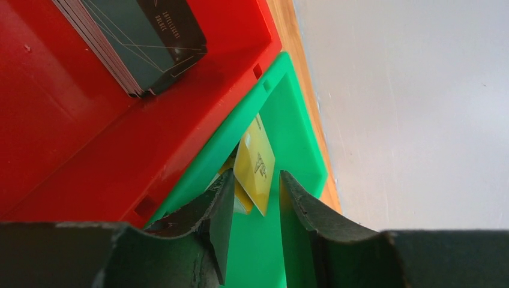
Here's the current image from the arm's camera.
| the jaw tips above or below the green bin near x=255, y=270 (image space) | Above. |
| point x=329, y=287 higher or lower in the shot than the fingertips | Lower. |
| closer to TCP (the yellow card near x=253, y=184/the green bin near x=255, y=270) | The yellow card. |
